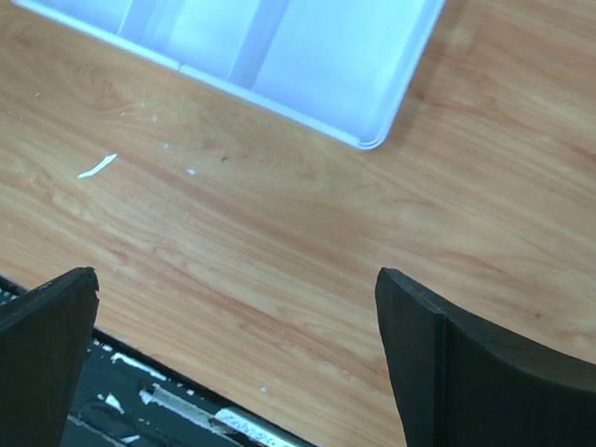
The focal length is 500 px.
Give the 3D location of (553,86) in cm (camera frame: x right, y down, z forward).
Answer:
(16.3, -8.8, 33.3)

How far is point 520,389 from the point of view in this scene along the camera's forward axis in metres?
0.073

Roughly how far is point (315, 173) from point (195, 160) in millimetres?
86

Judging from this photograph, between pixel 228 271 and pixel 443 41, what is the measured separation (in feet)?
0.699

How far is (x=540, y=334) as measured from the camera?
0.342 m

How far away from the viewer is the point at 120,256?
361 millimetres

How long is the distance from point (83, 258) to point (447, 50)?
0.295 m

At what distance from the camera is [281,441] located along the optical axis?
36.1cm

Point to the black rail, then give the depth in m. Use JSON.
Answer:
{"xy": [148, 405], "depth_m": 0.367}

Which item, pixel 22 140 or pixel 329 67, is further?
pixel 22 140

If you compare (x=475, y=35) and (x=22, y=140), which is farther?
(x=22, y=140)

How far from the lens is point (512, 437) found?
75mm

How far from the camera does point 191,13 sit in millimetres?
343

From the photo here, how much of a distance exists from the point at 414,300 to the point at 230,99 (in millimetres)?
264

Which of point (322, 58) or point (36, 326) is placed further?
point (322, 58)

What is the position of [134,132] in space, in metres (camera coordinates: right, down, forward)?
(-0.119, -0.066, 0.355)

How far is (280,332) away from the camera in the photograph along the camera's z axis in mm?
356

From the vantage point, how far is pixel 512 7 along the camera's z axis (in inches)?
13.05
